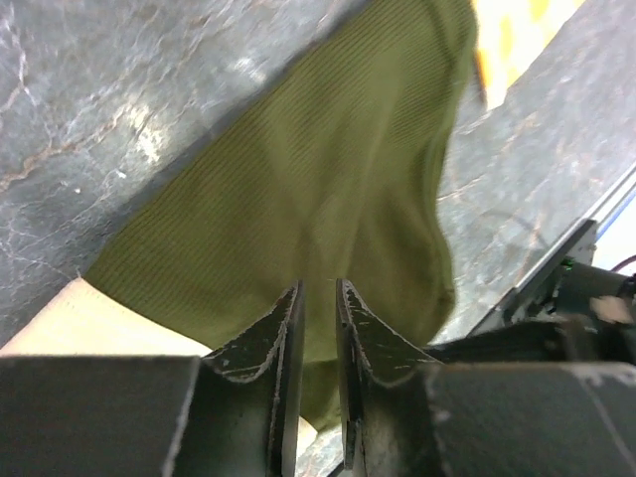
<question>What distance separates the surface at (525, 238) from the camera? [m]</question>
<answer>It's roughly 0.363 m from the lens.</answer>
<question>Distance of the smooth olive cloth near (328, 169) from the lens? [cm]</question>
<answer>That's 18.7 cm.</answer>
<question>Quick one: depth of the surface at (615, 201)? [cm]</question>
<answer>Its depth is about 51.8 cm.</answer>
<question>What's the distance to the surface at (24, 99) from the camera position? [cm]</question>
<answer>I'd say 11.3 cm.</answer>
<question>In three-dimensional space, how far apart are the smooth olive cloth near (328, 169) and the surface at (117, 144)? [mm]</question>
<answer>They're about 91 mm apart.</answer>
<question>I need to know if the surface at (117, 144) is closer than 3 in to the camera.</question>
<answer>no</answer>
